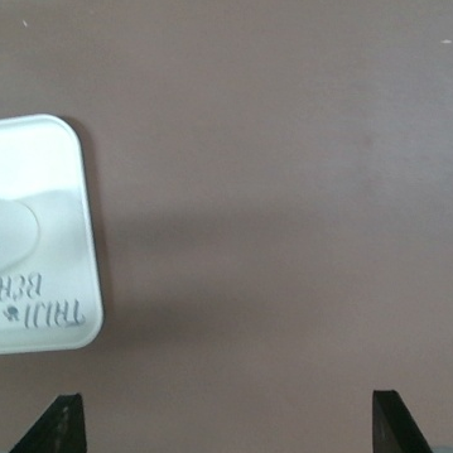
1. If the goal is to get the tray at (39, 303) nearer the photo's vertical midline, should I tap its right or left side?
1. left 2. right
1
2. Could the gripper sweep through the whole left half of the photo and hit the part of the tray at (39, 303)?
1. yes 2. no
1
